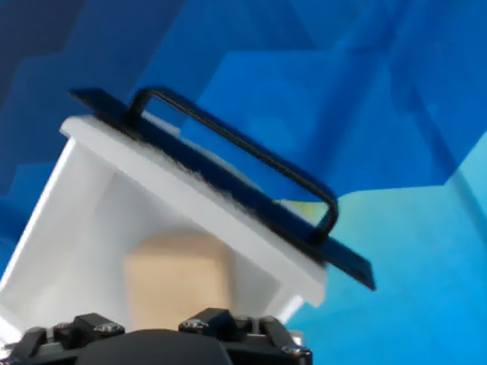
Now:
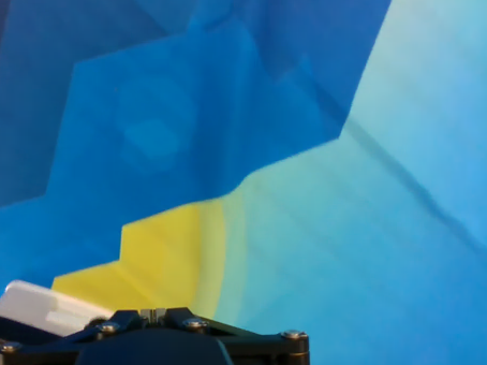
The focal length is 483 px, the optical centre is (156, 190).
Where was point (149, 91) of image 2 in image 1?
[282, 94]
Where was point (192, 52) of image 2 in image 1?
[331, 71]
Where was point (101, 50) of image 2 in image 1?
[252, 49]
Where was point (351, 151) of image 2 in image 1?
[446, 199]
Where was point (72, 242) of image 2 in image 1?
hidden
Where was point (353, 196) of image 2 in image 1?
[437, 241]
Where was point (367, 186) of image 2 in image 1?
[454, 236]
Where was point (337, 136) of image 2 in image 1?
[441, 184]
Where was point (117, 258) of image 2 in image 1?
hidden
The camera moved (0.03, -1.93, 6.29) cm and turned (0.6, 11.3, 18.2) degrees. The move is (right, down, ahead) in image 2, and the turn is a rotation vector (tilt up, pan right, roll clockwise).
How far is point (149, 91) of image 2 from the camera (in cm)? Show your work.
Same point in image 1: (282, 94)
Lens distortion: small
Without the rotation = (282, 94) rotated by (-0.6, -11.3, -18.2) degrees = (151, 83)
Shift in y = 83 - 91 = -8 px, too small to triangulate
Depth ≈ 35.5 cm
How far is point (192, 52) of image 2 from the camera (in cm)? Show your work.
Same point in image 1: (331, 71)
Lens distortion: small
Without the rotation = (331, 71) rotated by (-0.6, -11.3, -18.2) degrees = (188, 49)
Shift in x = 188 - 192 = -4 px, too small to triangulate
Depth ≈ 34.2 cm
